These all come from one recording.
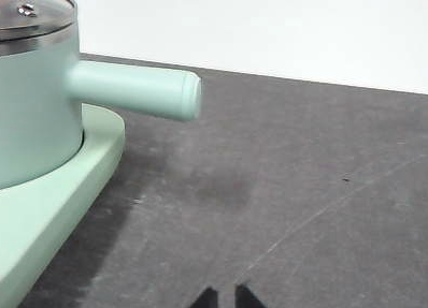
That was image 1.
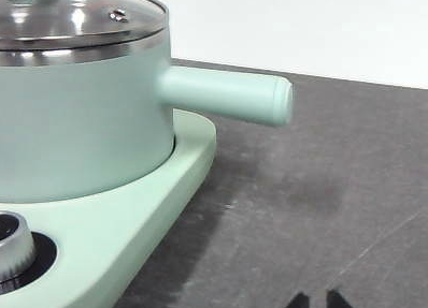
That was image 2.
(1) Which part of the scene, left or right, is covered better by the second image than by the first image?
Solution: left
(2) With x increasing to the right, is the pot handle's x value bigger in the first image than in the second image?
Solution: no
